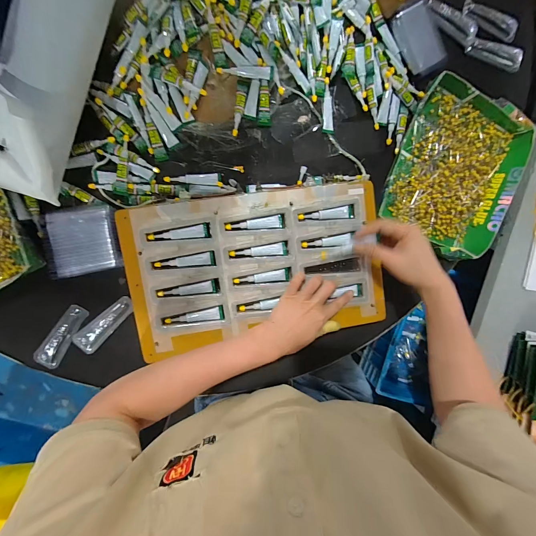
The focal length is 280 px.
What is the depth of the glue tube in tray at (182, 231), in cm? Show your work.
Opposite edges: (145, 235), (210, 230)
Physical size ~ 9.5 cm
Size in the image = sqrt((210 - 145)**2 + (235 - 230)**2) = 65 px
Distance from the camera = focal length * physical size / size in the image = 280 * 9.5 / 65 = 40.9 cm
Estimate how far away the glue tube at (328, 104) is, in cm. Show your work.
Opposite edges: (327, 82), (328, 133)
Physical size ~ 8.2 cm
Size in the image = sqrt((328 - 327)**2 + (133 - 82)**2) = 51 px
Distance from the camera = focal length * physical size / size in the image = 280 * 8.2 / 51 = 45.0 cm
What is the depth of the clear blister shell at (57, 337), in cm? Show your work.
Opposite edges: (78, 305), (42, 366)
Physical size ~ 10.8 cm
Size in the image = sqrt((78 - 42)**2 + (366 - 305)**2) = 71 px
Distance from the camera = focal length * physical size / size in the image = 280 * 10.8 / 71 = 42.6 cm
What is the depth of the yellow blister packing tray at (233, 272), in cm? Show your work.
Opposite edges: (121, 255), (375, 213)
Physical size ~ 39.0 cm
Size in the image = sqrt((375 - 121)**2 + (255 - 213)**2) = 257 px
Distance from the camera = focal length * physical size / size in the image = 280 * 39.0 / 257 = 42.5 cm
